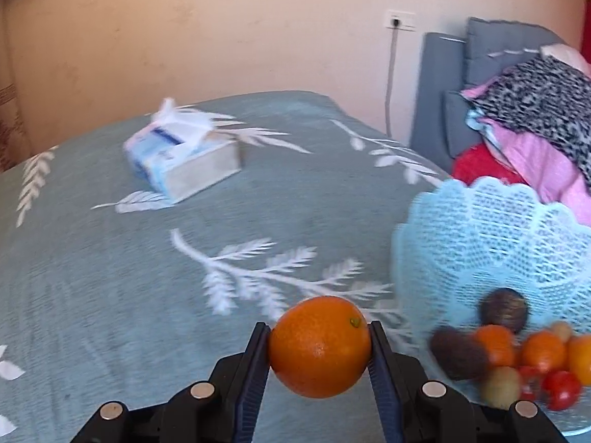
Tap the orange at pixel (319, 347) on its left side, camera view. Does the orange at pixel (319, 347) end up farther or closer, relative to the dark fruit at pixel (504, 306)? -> closer
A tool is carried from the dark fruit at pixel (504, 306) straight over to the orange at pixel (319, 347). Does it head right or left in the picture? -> left
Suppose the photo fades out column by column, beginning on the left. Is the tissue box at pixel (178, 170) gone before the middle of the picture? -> yes
